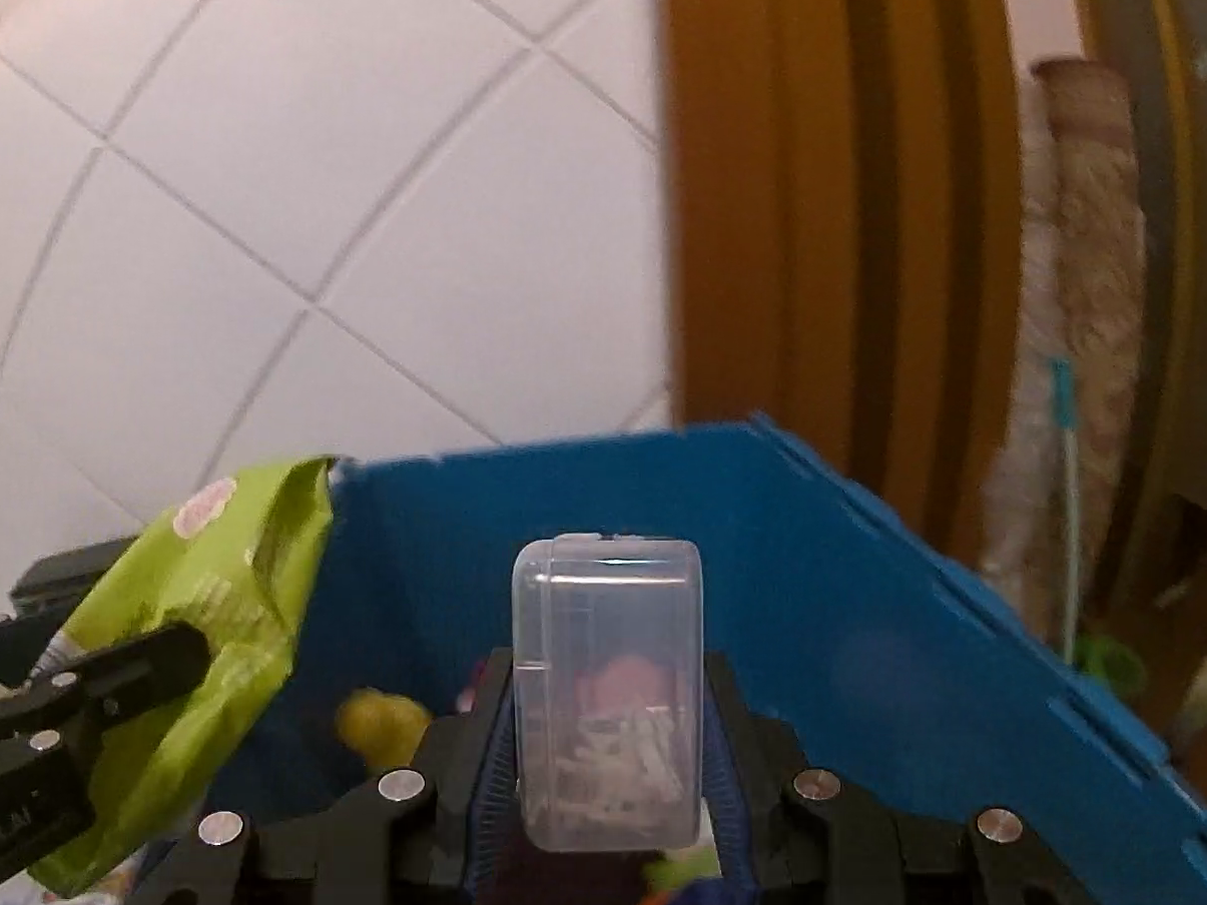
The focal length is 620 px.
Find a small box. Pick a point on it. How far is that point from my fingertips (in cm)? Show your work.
Where the fingertips would meet: pixel (613, 674), depth ≈ 12.9 cm
Small box: pixel (602, 609), depth ≈ 10.4 cm
Forward = object depth − fingertip depth = 10.4 − 12.9 = -2.5 cm
Right of the fingertips ≈ -0.2 cm
Down from the fingertips ≈ -1.9 cm
Total distance = √(forward² + right² + down²) = √((-2.5)² + (-0.2)² + (-1.9)²) = 3.1 cm
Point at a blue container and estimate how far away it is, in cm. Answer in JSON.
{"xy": [902, 672], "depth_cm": 34.6}
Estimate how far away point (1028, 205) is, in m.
0.666
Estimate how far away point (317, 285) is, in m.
0.667
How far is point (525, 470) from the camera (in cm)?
57.6
